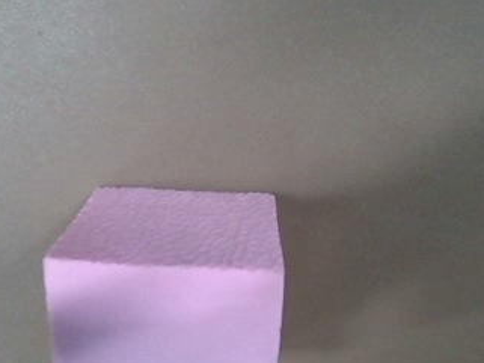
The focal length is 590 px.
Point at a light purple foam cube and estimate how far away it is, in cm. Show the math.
Position in the image: (163, 279)
Edges: (51, 323), (280, 332)
Size in the image = sqrt((280 - 51)^2 + (332 - 323)^2) = 229 px
Actual size ≈ 5.8 cm
Distance = focal length * actual size / size in the image = 590 * 5.8 / 229 = 14.9 cm
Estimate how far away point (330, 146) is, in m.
0.190
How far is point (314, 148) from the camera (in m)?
0.190
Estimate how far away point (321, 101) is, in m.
0.185
